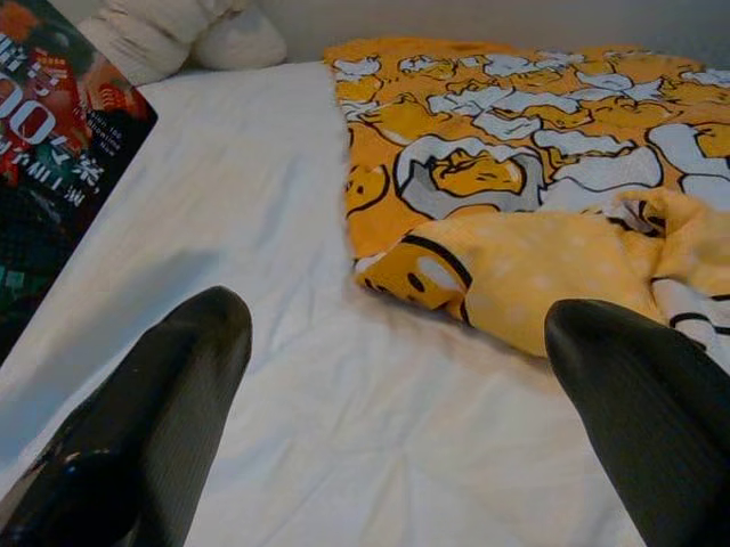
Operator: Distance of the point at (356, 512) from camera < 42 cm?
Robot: yes
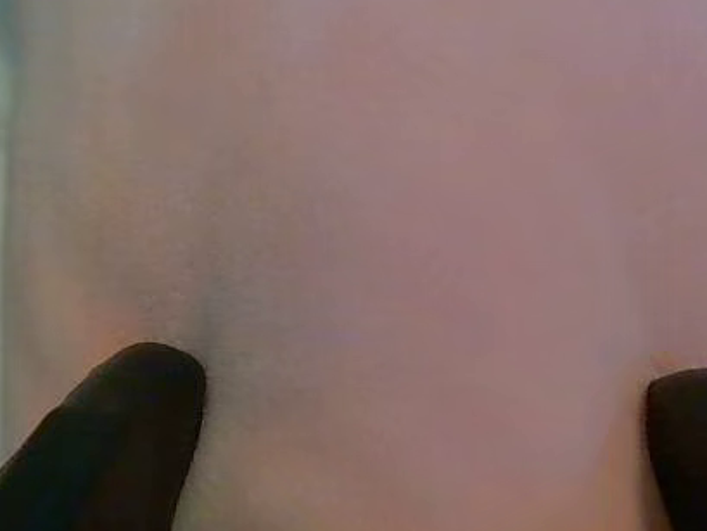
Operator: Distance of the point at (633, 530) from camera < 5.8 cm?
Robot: no
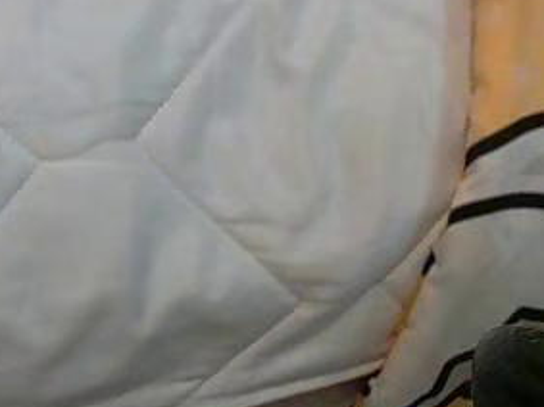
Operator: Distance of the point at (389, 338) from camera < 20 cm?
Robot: no
